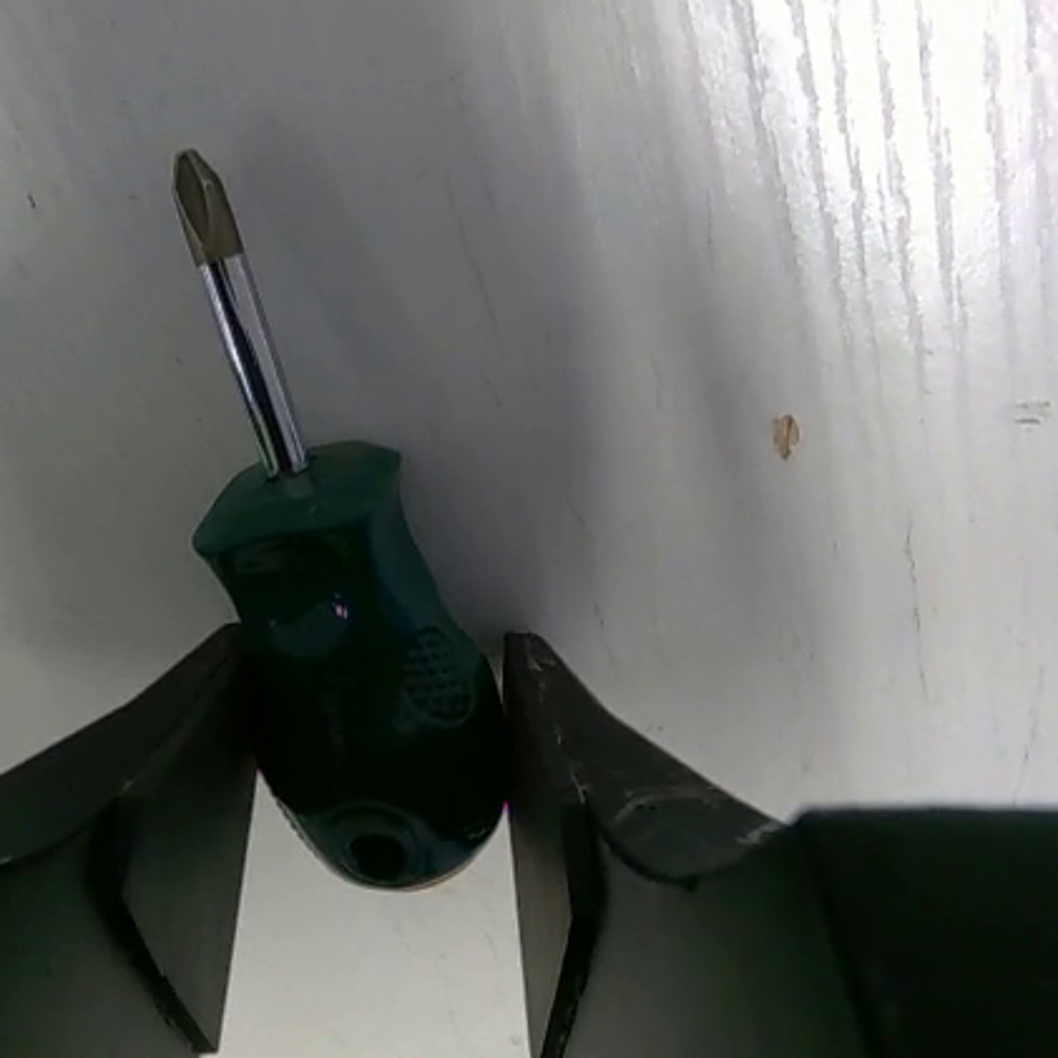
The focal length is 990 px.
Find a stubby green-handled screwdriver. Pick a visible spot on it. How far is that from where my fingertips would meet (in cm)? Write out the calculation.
Where the fingertips would meet: at (382, 653), depth ≈ 14.9 cm
Stubby green-handled screwdriver: at (383, 757), depth ≈ 12.5 cm
Ahead = object depth − fingertip depth = 12.5 − 14.9 = -2.4 cm
Right of the fingertips ≈ 0.1 cm
Down from the fingertips ≈ 1.1 cm
Total distance = √(ahead² + right² + down²) = √((-2.4)² + 0.1² + 1.1²) = 2.6 cm
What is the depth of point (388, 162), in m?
0.114
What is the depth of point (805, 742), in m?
0.155
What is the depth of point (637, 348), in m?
0.123
